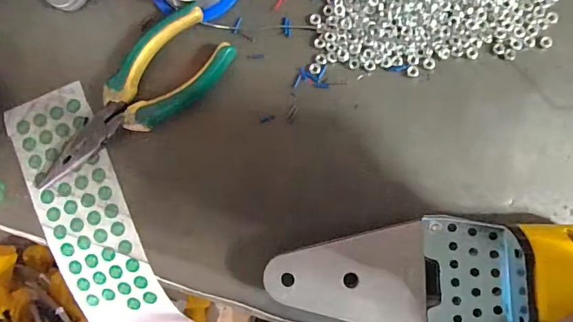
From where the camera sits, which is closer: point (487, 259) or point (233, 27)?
point (487, 259)

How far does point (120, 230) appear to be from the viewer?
0.283m

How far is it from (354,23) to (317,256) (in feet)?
0.483

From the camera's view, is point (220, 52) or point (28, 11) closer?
point (220, 52)

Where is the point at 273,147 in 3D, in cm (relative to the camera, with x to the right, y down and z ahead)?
(-0.9, -0.9, 27.9)

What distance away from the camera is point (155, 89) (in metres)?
0.290

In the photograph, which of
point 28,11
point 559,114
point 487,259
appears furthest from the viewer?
point 28,11

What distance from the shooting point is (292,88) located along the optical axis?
28.0 centimetres

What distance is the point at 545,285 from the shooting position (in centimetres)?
21.3

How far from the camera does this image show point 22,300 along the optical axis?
98.6cm

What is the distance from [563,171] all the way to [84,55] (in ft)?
1.049

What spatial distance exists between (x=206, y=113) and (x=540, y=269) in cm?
20.8

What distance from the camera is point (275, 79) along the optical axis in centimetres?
28.1

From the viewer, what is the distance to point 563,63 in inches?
10.50

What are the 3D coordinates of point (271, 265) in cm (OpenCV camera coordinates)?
(-0.9, 6.2, 25.1)

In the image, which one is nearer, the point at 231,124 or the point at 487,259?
the point at 487,259

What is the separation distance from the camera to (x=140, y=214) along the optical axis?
0.930 ft

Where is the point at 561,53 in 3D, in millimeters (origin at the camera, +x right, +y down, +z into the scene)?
(170, -66, 267)

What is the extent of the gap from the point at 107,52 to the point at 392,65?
0.193m

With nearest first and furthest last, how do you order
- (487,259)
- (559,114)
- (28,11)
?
1. (487,259)
2. (559,114)
3. (28,11)

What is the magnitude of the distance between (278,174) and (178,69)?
0.099 m

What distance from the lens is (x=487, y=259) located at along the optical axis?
9.20 inches

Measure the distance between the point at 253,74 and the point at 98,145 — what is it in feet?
0.367
